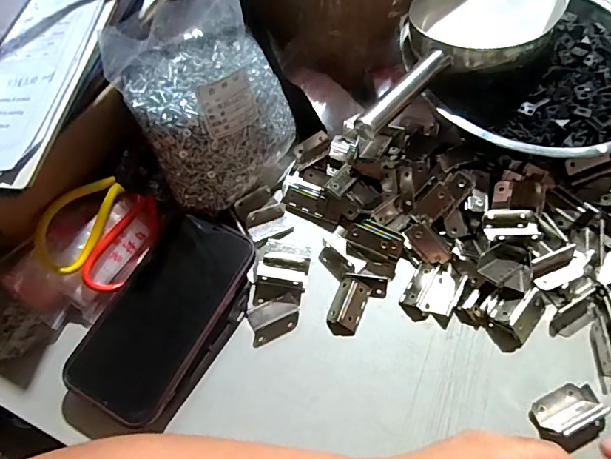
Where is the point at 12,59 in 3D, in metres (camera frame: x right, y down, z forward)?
(-0.222, -0.128, 0.330)

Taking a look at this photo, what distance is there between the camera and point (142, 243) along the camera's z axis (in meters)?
0.385

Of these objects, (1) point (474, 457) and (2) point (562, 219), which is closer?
(1) point (474, 457)

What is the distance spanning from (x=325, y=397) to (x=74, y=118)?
0.280 m

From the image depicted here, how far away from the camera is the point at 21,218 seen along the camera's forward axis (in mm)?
330

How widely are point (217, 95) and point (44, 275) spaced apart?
205 millimetres

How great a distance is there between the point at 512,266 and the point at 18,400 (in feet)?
1.356

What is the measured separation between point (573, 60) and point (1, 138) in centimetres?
48.0

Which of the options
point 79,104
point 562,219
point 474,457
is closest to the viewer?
point 474,457

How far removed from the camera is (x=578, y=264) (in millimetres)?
382

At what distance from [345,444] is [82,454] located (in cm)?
17.6

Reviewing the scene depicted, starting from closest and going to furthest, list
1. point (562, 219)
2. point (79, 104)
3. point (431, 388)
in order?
point (79, 104) < point (431, 388) < point (562, 219)

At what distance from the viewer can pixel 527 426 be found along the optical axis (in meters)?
0.335

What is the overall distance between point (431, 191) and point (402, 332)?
0.127 metres

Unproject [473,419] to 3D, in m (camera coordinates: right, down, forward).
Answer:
(0.126, 0.142, 0.341)

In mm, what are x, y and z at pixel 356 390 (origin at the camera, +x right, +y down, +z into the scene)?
(40, 125, 352)

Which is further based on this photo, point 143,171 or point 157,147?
point 143,171

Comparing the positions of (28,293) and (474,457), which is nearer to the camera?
(474,457)

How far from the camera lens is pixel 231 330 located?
369 millimetres

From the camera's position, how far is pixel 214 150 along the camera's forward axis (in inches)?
13.91

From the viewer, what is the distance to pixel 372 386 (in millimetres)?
353

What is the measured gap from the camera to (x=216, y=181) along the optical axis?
37.5cm

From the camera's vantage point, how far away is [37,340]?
364mm
